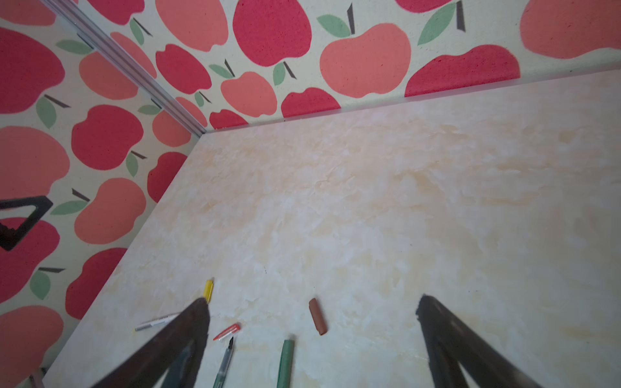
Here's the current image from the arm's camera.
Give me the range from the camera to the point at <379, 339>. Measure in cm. Maybe 26.4 cm.
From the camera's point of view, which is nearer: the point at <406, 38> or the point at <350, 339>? The point at <350, 339> is nearer the lens.
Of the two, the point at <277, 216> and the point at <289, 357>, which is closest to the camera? Looks like the point at <289, 357>.
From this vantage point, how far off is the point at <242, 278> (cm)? That's 39.9 cm.
